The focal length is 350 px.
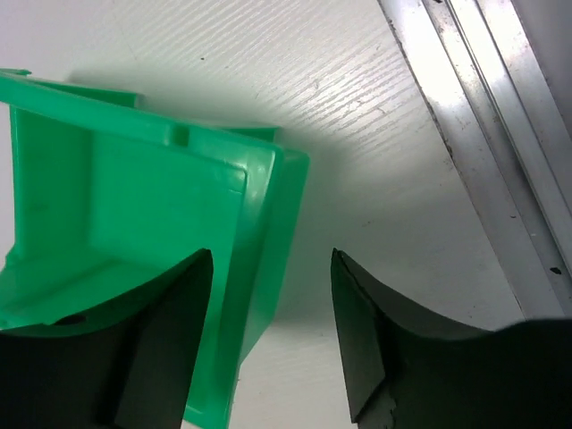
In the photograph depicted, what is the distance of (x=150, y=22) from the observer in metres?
0.19

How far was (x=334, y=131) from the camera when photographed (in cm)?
17.6

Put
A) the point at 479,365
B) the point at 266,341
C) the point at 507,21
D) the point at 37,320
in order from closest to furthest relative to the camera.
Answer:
1. the point at 479,365
2. the point at 507,21
3. the point at 37,320
4. the point at 266,341

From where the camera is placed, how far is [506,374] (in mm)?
38

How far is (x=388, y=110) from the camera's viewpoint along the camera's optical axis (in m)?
0.17

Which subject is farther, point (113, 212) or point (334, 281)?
point (113, 212)

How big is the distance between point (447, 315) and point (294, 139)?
0.12m

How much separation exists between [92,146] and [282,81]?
0.13m

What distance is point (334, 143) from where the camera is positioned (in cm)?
17.8

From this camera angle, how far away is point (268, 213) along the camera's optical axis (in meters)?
0.11

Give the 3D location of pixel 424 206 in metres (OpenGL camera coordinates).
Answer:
(0.068, 0.007, -0.174)

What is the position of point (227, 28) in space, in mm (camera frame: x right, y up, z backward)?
(-30, 99, -179)

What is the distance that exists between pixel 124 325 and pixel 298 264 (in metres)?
0.14

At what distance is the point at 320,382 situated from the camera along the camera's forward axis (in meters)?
0.22

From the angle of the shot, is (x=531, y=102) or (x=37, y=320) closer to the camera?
(x=531, y=102)

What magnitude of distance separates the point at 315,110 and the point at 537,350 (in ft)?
0.52

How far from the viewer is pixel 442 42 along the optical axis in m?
0.15

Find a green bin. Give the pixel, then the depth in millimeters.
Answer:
(134, 205), 222 millimeters
